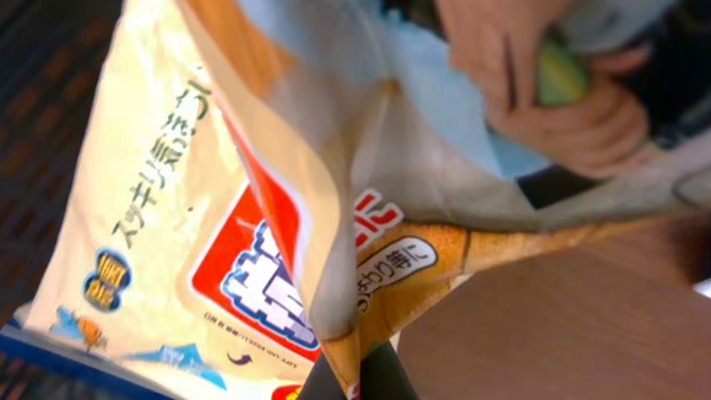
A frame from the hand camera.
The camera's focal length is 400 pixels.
the surface at column 532, row 355 depth estimate - 477 millimeters
depth at the surface at column 325, row 396 - 60 millimeters
the surface at column 316, row 380 distance from the surface at column 532, row 355 - 494 millimeters
